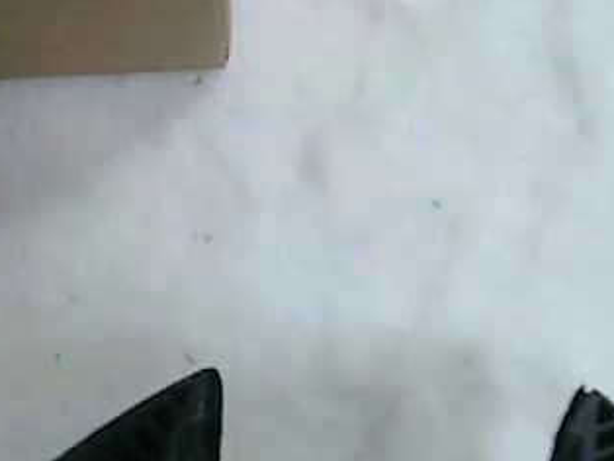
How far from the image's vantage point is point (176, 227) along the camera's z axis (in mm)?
168

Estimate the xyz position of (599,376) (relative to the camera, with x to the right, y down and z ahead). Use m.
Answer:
(0.055, 0.027, 0.166)

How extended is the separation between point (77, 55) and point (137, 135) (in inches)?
0.82

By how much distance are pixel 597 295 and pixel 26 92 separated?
4.56 inches

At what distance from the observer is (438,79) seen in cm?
17.7

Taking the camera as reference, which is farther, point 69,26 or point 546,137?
point 546,137

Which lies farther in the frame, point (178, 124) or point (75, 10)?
point (178, 124)

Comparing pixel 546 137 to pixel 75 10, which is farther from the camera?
pixel 546 137

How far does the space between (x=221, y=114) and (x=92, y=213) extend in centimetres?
3.1

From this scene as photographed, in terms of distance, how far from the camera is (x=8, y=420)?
0.519ft

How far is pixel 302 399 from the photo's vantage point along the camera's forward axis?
0.533 ft

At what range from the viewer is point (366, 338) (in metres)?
0.165

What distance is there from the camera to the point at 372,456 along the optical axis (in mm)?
161

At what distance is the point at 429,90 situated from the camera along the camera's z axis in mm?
176

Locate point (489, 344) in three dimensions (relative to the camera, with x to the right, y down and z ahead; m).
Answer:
(0.035, 0.022, 0.167)

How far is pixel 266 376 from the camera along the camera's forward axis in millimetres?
163

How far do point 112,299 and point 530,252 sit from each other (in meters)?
0.080

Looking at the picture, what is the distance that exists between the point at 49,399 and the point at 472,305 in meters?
0.081

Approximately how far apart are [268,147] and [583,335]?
2.75 inches

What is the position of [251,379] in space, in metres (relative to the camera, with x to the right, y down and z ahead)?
(-0.010, 0.028, 0.163)

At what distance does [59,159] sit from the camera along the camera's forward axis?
16.9 cm
